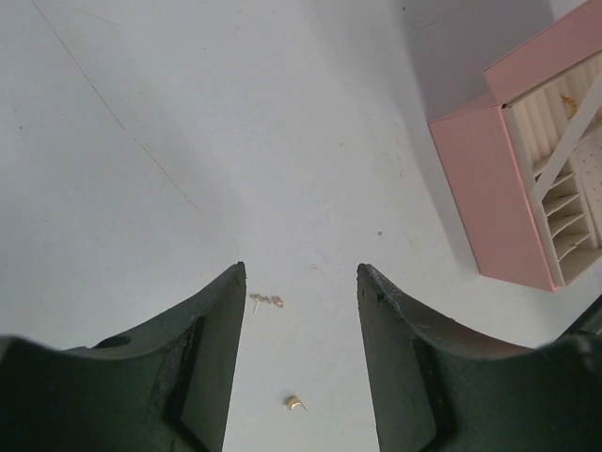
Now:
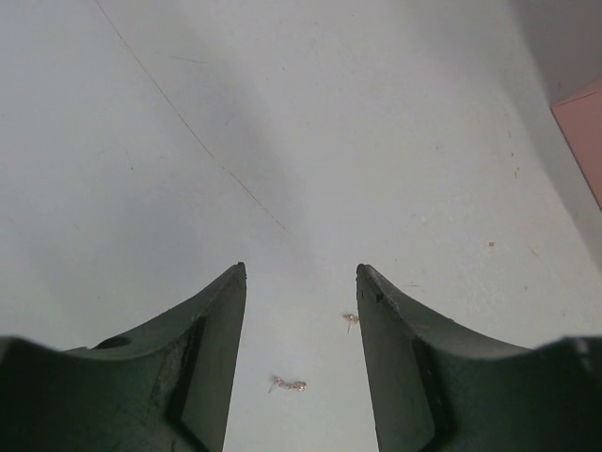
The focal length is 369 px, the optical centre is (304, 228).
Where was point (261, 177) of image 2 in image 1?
[174, 154]
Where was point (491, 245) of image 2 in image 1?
[379, 234]
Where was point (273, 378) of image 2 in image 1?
hidden
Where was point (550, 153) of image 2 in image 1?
[426, 160]
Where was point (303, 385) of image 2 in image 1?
hidden
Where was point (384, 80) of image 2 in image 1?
[298, 77]
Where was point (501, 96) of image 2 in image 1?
[393, 108]
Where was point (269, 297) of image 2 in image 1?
[177, 276]
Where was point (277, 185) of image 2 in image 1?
[191, 164]
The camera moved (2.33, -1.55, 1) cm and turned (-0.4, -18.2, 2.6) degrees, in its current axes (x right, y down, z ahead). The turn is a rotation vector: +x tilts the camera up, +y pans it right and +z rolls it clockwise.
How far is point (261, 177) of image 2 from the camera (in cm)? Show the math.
In image 1: (174, 154)
Lens distortion: small
Without the rotation = (174, 154) rotated by (0.4, 18.2, -2.6) degrees = (293, 159)
Disparity in x = 293 - 261 = 32 px
Pixels from centre = 293 - 304 = -11 px
Depth = (focal length * move right - pixels from centre * move ahead) / disparity = (369 * 2.33 - (-11) * 1) / 32 = (859.77 - (-11)) / 32 = 870.77 / 32 = 27.2 cm
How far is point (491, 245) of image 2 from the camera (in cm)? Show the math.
In image 1: (379, 234)
Lens distortion: small
Without the rotation = (379, 234) rotated by (0.4, 18.2, -2.6) degrees = (514, 225)
Disparity in x = 514 - 491 = 23 px
Pixels from centre = 514 - 304 = 210 px
Depth = (focal length * move right - pixels from centre * move ahead) / disparity = (369 * 2.33 - 210 * 1) / 23 = (859.77 - 210) / 23 = 649.77 / 23 = 28.3 cm
